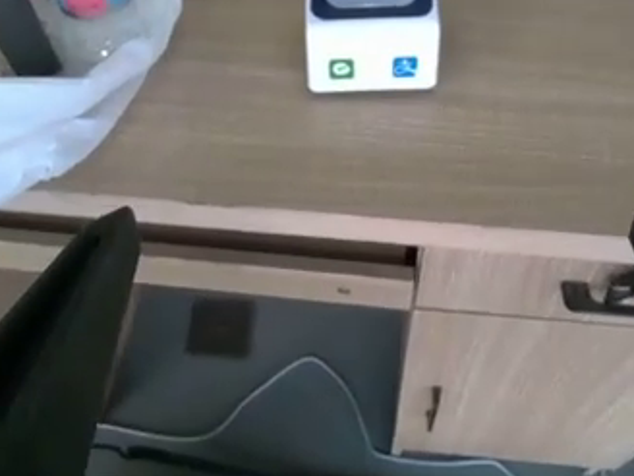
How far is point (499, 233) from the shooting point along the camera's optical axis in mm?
417

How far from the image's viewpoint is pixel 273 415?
1038mm

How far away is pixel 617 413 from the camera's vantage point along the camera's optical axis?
0.695m

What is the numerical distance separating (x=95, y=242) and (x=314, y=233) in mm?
329

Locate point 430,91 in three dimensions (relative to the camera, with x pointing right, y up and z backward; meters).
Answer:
(0.088, 0.113, -0.490)

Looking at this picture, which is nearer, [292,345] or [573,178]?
[573,178]

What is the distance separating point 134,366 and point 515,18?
0.852 meters

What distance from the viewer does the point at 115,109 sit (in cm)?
47.6

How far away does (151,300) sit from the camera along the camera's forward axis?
46.49 inches

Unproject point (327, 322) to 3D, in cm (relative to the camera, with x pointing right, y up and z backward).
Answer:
(2.0, -15.1, -113.1)

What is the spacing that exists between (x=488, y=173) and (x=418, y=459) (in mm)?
687

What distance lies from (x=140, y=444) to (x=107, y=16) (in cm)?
74.5

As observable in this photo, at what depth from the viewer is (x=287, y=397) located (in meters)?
1.054

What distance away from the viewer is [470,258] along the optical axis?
18.09 inches

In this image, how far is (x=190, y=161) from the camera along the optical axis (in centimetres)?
45.5

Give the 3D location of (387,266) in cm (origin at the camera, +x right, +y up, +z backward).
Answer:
(5.8, -2.3, -51.0)

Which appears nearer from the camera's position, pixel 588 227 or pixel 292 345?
pixel 588 227

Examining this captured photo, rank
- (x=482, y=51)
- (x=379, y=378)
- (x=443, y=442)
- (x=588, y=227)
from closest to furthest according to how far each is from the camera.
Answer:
(x=588, y=227)
(x=482, y=51)
(x=443, y=442)
(x=379, y=378)

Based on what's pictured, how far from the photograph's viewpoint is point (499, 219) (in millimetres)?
418

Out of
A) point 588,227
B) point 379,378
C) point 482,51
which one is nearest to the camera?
point 588,227

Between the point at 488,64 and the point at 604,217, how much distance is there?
0.162 m

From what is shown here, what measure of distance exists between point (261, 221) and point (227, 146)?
6.7 cm

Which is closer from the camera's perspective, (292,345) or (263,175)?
(263,175)
